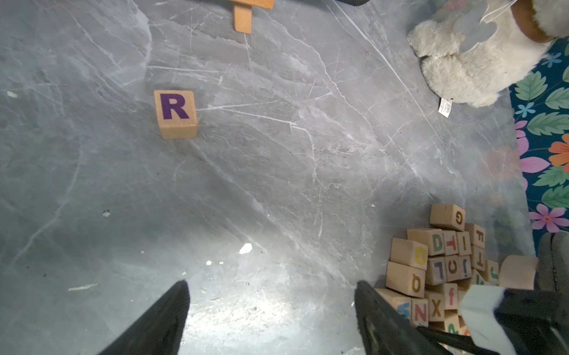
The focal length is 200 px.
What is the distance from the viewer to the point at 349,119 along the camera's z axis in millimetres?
268

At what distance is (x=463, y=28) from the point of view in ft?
0.881

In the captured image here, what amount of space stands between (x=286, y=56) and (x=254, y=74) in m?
0.051

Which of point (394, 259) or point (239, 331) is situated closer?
point (239, 331)

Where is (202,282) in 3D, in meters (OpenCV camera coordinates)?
(-0.065, 0.087, 0.178)

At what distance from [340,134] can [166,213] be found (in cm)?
21.5

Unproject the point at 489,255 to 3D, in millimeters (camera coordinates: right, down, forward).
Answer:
(383, 128, 353)

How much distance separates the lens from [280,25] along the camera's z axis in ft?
0.801

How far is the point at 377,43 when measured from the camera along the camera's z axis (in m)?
0.309

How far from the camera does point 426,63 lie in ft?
1.091

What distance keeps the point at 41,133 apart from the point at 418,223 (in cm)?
42.3

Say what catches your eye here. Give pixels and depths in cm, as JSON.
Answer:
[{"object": "toy", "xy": [462, 67], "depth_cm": 30.2}]

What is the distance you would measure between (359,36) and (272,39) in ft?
0.483

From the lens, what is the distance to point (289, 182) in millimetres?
222

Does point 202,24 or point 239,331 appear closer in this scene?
point 239,331

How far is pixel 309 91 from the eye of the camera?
9.78 inches

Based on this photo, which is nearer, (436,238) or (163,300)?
(163,300)

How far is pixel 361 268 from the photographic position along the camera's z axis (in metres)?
0.244
